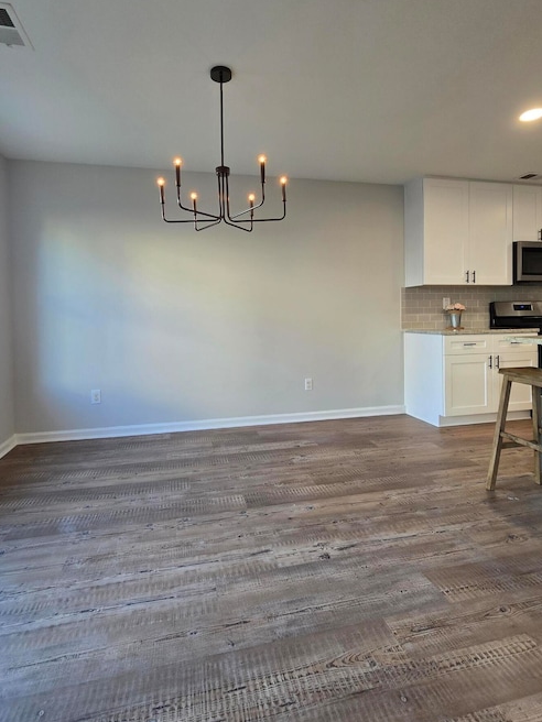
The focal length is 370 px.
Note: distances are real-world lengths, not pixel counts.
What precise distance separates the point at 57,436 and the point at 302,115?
11.6 feet

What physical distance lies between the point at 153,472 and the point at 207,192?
8.81ft

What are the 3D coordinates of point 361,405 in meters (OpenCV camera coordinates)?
(1.03, 0.47, 4.31)

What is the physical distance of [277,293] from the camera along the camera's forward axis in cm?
391

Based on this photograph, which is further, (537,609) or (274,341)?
(274,341)

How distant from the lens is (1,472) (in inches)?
115

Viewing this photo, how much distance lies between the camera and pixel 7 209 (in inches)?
127

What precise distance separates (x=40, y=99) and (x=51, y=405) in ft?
8.49

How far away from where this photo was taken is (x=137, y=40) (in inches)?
66.2

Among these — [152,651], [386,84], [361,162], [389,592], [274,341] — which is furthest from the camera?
[274,341]

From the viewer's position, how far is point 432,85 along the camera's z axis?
2.08 metres

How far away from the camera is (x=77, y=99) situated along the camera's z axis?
87.6 inches

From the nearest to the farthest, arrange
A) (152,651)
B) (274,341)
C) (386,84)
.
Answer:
(152,651)
(386,84)
(274,341)

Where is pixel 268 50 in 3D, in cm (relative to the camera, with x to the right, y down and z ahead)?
(-2, -163, 176)

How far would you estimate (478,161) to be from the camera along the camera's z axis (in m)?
3.32

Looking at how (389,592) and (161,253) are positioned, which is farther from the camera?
(161,253)

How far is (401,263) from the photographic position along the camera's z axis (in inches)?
165

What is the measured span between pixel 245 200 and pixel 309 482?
2.78 metres

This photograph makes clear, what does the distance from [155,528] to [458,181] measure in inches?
167

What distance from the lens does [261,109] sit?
2.35 m

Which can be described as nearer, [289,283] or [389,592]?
[389,592]

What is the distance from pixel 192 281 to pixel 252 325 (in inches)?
30.6

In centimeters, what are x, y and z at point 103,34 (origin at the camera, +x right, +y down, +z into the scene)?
(-83, -162, 164)
